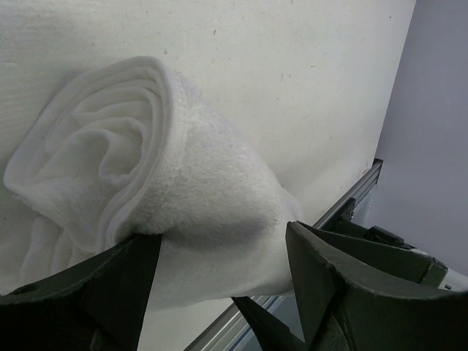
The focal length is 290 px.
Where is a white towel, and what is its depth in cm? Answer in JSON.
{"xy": [127, 153], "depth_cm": 12.1}
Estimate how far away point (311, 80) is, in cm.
32.7
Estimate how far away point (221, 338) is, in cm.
35.9
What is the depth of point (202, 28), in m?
0.187
